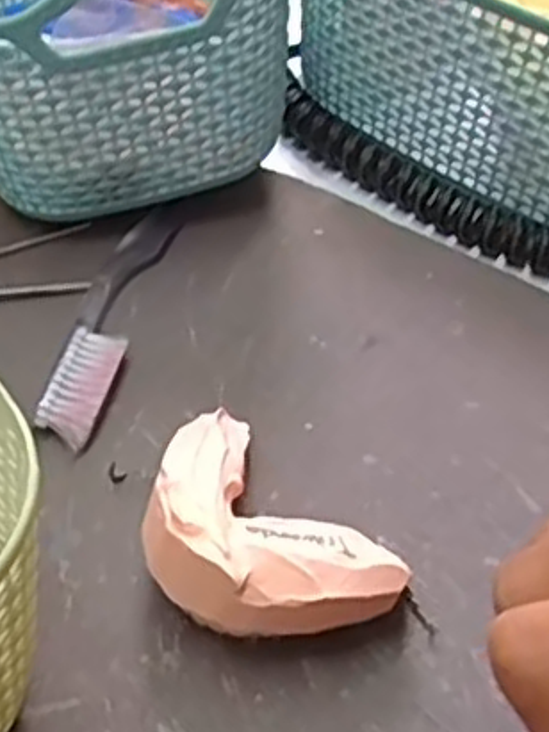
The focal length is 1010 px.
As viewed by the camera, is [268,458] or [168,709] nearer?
[168,709]

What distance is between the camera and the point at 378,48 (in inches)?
13.65

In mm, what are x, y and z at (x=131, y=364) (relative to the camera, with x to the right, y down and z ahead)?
(-44, -1, 304)

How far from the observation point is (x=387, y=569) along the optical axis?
0.245 metres

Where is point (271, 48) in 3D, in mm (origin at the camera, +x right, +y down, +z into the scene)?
(-1, -99, 308)

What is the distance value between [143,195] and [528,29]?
13.0cm

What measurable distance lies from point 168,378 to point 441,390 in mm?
83

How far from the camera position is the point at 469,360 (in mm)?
319

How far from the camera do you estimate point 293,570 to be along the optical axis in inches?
9.20

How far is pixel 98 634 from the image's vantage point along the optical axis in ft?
0.817

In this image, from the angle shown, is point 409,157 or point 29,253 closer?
point 29,253

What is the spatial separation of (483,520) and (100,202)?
0.154 metres

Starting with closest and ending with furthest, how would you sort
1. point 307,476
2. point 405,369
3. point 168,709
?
point 168,709 → point 307,476 → point 405,369

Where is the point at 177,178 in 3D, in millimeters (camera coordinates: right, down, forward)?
(-32, -62, 326)

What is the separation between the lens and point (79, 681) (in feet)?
0.789

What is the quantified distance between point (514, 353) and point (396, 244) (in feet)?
0.186

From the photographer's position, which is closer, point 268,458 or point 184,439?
point 184,439

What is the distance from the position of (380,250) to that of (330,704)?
0.518 ft

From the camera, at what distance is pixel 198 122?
0.310 metres

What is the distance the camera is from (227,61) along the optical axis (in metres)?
0.298

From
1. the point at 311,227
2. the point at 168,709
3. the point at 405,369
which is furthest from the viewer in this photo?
the point at 311,227

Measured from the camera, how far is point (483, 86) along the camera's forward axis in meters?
0.329

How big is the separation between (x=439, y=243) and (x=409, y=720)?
0.169 metres
